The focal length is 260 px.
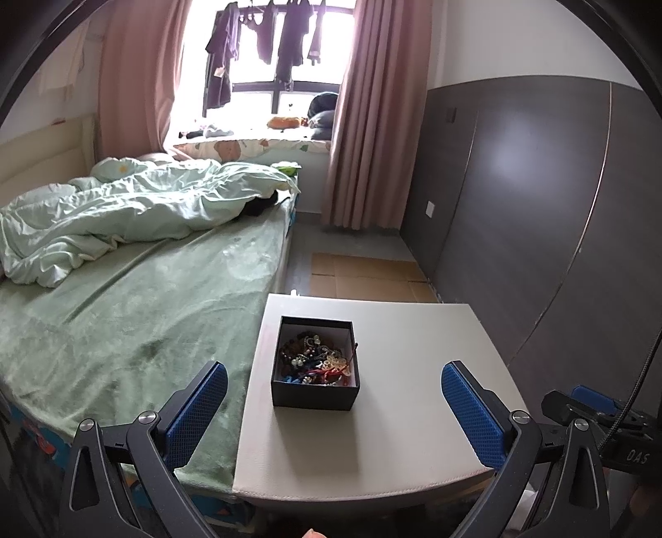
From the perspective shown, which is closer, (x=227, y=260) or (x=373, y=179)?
(x=227, y=260)

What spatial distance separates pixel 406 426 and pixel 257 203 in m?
0.78

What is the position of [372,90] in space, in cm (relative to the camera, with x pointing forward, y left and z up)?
(122.1, -24.3, 122.4)

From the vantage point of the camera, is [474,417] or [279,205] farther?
[279,205]

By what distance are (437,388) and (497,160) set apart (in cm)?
94.8

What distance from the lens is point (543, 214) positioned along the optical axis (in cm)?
58.4

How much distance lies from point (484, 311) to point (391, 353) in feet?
2.35

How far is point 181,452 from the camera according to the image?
0.200ft

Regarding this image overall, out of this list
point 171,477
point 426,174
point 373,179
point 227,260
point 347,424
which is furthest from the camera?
point 373,179

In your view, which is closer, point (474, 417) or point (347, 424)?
point (474, 417)

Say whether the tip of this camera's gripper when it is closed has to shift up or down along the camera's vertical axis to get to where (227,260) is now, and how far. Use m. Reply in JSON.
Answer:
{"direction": "up", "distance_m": 0.099}

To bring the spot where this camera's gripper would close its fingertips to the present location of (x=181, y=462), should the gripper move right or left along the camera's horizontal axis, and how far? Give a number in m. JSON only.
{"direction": "left", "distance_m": 0.051}

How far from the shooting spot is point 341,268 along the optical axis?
4.721 ft

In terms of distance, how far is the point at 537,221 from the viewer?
2.013 ft

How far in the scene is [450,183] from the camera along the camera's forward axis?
117.5cm

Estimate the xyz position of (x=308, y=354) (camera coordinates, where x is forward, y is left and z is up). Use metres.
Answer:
(0.333, 0.032, -0.090)

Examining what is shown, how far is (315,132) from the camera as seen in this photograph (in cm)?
156.6

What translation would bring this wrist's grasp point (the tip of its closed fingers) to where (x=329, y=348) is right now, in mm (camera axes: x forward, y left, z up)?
(232, 5, -53)

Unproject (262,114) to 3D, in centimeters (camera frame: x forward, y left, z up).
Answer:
(210.7, 73.0, 178.8)

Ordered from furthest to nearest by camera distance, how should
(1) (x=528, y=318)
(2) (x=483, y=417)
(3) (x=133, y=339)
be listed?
(1) (x=528, y=318)
(3) (x=133, y=339)
(2) (x=483, y=417)

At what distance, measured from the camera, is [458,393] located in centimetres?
9.0

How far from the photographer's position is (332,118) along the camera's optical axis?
1.48 m

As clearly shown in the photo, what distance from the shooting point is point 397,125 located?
1393 mm

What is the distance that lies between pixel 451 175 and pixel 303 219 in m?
1.11

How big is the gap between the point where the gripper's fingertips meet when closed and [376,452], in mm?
213

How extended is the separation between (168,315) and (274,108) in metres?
2.56

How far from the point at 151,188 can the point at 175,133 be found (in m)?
1.39
